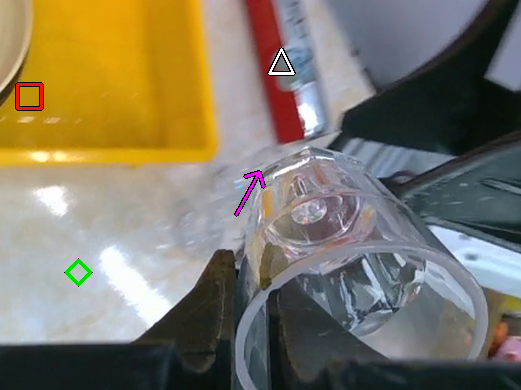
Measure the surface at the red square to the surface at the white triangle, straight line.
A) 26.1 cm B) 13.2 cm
A) 26.1 cm

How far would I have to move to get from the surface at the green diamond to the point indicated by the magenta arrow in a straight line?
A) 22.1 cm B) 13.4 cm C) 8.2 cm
A) 22.1 cm

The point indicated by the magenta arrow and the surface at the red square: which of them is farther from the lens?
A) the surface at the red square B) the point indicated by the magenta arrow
B) the point indicated by the magenta arrow

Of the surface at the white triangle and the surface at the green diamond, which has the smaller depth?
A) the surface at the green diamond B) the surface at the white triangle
A) the surface at the green diamond

